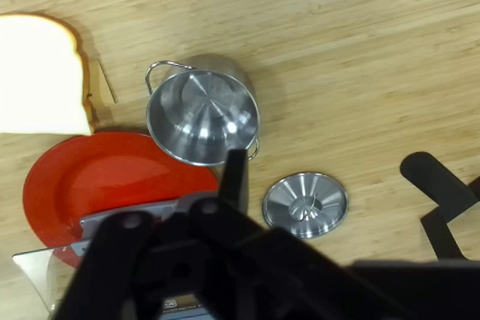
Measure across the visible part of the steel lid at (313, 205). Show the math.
Physical span: about 12.2 cm
Opposite edges: (262, 205), (348, 205)
Span in the image = 348 - 262 = 86 px
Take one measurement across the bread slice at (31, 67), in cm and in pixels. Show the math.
Physical span: about 13.6 cm
Opposite edges: (25, 14), (39, 133)
Span in the image = sqrt((39 - 25)^2 + (133 - 14)^2) = 120 px
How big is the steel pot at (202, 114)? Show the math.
Physical span: about 12.2 cm
Opposite edges: (146, 119), (256, 103)
Span in the image = sqrt((256 - 146)^2 + (119 - 103)^2) = 111 px
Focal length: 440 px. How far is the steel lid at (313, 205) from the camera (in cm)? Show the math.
Distance = focal length * physical span / span in the image = 440 * 12.2 / 86 = 62.4 cm
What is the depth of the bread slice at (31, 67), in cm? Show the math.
Distance = focal length * physical span / span in the image = 440 * 13.6 / 120 = 49.9 cm
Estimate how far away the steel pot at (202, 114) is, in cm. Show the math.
Distance = focal length * physical span / span in the image = 440 * 12.2 / 111 = 48.4 cm
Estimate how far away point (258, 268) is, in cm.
8.7
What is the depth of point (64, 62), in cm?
46.8
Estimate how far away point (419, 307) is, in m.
0.084
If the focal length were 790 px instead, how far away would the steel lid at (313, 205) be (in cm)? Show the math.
Distance = focal length * physical span / span in the image = 790 * 12.2 / 86 = 112.1 cm
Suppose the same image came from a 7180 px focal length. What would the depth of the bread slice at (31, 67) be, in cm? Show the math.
Distance = focal length * physical span / span in the image = 7180 * 13.6 / 120 = 813.7 cm
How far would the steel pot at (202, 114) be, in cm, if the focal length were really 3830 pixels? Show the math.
Distance = focal length * physical span / span in the image = 3830 * 12.2 / 111 = 421.0 cm
